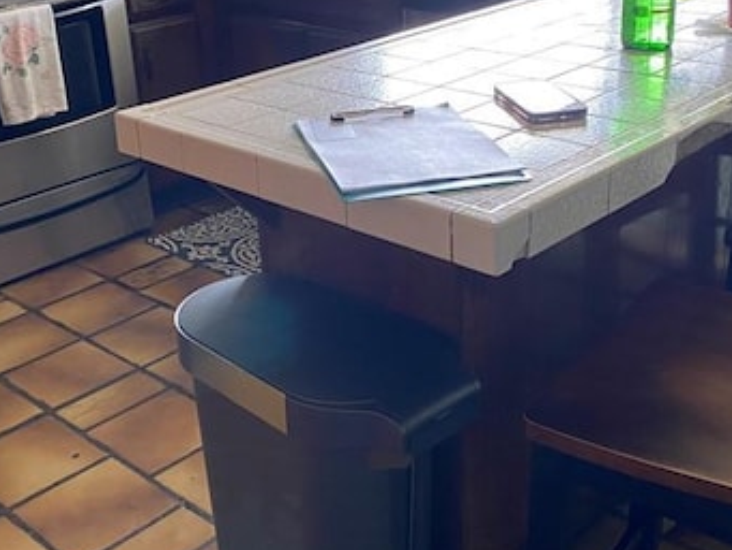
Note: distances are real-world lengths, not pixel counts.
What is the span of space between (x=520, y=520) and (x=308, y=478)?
0.45m

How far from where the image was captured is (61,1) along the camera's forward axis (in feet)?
9.43

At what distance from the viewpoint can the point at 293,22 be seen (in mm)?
3153

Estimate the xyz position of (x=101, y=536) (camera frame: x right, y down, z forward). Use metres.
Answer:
(-0.51, 0.50, 2.01)

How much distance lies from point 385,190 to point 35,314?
79.1 inches

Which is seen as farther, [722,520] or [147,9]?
[147,9]

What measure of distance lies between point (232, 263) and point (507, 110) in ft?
6.04

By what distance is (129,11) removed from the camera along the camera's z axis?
3.16m

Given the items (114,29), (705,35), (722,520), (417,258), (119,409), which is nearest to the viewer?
(722,520)

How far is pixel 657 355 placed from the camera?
4.41ft

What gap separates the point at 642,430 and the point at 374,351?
328 mm

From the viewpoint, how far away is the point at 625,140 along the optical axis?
47.9 inches

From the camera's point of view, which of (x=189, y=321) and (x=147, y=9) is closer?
(x=189, y=321)

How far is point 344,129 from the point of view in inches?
50.3

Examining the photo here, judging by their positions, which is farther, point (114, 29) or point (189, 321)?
point (114, 29)

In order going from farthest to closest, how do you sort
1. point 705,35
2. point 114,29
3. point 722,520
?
1. point 114,29
2. point 705,35
3. point 722,520

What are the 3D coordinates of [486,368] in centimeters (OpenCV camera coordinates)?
(16, 13, 142)

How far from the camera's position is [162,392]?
8.07ft

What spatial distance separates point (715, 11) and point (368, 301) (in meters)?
0.89

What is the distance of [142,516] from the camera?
2.06 meters

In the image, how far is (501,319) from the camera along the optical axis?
1413 mm

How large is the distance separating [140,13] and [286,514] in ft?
7.24

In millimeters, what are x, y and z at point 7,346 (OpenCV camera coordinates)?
(-942, 188, 2706)
